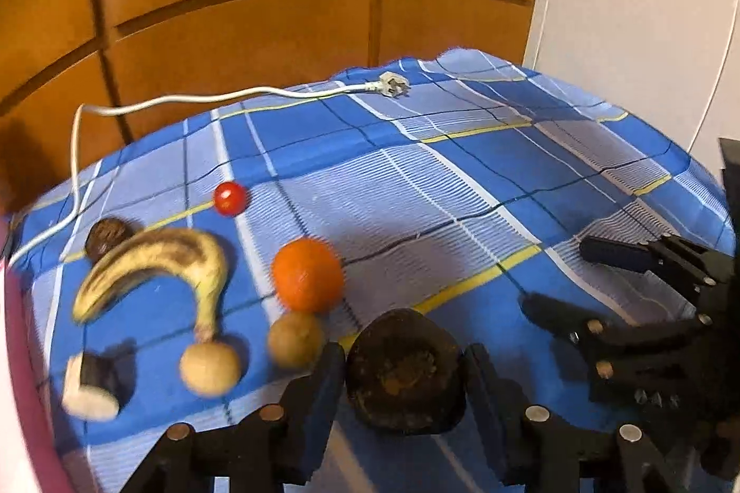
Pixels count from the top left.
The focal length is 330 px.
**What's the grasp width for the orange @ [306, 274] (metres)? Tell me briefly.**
The real width of the orange @ [306, 274] is roughly 0.033 m.

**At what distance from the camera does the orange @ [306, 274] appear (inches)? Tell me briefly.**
The orange @ [306, 274] is at a depth of 5.6 in.

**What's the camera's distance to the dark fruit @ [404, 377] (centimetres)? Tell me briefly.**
Along the camera's viewing axis, the dark fruit @ [404, 377] is 10.5 cm out.

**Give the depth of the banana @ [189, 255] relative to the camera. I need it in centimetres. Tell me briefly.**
From the viewpoint of this photo, the banana @ [189, 255] is 15.8 cm away.

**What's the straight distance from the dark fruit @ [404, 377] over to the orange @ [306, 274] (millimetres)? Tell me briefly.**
distance from the dark fruit @ [404, 377] to the orange @ [306, 274] is roughly 66 mm

